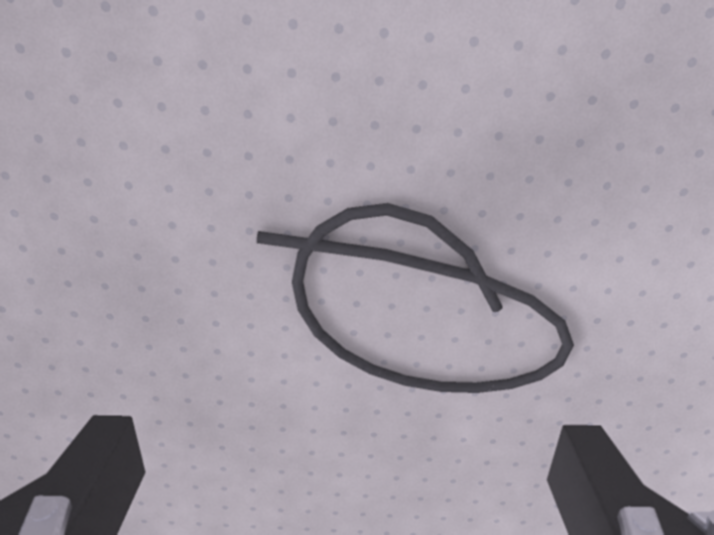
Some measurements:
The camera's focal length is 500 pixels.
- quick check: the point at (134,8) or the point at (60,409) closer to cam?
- The point at (134,8).
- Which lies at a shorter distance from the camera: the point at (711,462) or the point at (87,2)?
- The point at (87,2).
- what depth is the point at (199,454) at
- 21.6 centimeters.
